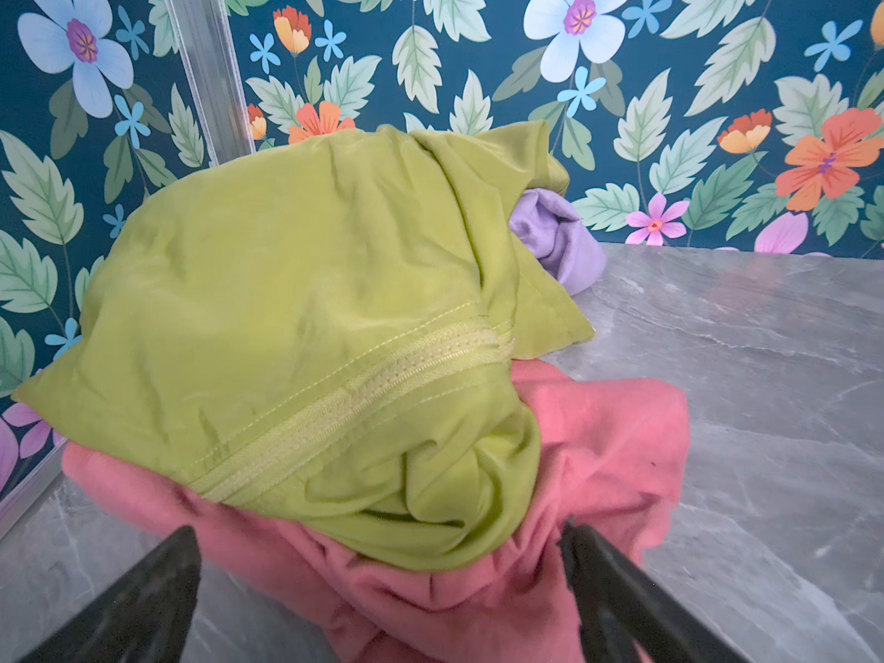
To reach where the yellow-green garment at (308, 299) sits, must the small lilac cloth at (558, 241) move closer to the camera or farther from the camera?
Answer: Closer.
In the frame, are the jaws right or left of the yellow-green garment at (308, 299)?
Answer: Right.
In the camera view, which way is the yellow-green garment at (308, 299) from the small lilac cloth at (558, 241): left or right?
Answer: Left.
